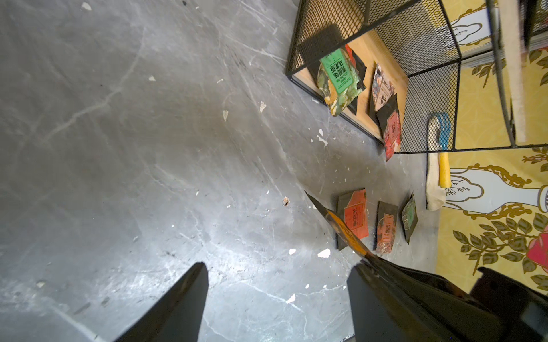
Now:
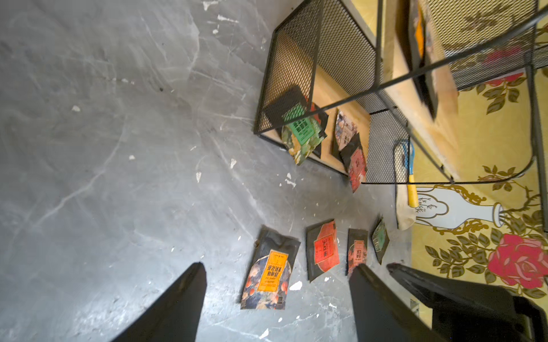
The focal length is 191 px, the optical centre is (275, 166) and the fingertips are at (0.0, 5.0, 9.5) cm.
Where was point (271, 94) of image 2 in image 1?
[307, 29]
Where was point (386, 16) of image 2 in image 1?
out of view
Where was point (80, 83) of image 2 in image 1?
out of view
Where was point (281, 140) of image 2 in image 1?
[316, 86]
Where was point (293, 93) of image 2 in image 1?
[331, 31]
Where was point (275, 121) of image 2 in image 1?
[311, 61]
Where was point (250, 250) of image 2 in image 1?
[278, 208]
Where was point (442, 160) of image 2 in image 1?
[516, 108]
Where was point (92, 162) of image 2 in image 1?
[107, 77]
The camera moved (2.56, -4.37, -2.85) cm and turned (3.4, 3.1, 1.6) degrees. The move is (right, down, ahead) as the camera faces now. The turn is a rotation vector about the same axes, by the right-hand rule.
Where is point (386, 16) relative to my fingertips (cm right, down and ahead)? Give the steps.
Same point in image 1: out of view, so can't triangulate
Depth ≈ 14.8 cm
Right of the camera ≈ 8.6 cm
Down from the camera ≈ -10.9 cm
Offset = (right, down, depth) − fingertips = (8.6, -10.9, 14.8) − (0.0, 5.0, 9.5) = (8.6, -15.9, 5.3) cm
Between the fingers? no
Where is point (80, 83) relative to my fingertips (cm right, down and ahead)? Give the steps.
Same point in image 1: out of view, so can't triangulate
Depth ≈ 15.3 cm
Right of the camera ≈ -15.6 cm
Down from the camera ≈ -6.2 cm
Offset = (right, down, depth) − fingertips = (-15.6, -6.2, 15.3) − (0.0, 5.0, 9.5) = (-15.6, -11.2, 5.8) cm
Between the fingers? no
